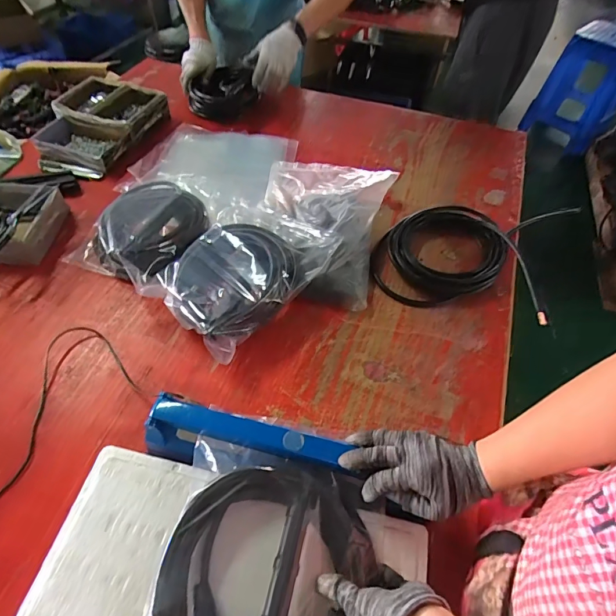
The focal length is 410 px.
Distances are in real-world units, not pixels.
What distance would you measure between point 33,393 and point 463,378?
2.265 feet

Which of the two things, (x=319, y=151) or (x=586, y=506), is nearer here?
(x=586, y=506)

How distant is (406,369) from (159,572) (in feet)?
1.482

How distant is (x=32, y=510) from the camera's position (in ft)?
1.833

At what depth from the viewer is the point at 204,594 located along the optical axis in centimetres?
43.4

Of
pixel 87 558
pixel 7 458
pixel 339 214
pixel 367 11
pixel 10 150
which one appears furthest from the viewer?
pixel 367 11

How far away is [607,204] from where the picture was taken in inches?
64.66

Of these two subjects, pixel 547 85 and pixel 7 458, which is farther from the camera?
pixel 547 85

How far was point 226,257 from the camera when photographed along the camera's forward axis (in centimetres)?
72.7

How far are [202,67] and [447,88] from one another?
0.700 meters

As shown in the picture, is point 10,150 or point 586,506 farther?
point 10,150

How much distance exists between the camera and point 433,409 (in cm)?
65.3

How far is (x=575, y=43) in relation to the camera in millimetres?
1631

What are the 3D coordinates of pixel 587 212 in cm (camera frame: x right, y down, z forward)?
(112.4, -38.4, 169.1)

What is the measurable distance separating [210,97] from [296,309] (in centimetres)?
68.4

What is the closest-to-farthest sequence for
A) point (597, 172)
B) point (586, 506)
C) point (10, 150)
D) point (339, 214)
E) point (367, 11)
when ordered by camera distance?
point (586, 506), point (339, 214), point (10, 150), point (367, 11), point (597, 172)

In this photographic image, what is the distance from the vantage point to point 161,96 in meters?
1.068

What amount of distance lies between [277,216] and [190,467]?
19.46 inches

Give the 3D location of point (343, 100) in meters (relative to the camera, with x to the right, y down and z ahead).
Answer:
(0.098, -0.569, 1.125)

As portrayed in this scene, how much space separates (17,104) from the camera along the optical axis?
49.58 inches

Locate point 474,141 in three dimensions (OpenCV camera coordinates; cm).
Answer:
(41.5, -41.8, 104.1)

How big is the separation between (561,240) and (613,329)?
0.404 m

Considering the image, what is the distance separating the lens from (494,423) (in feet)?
2.052
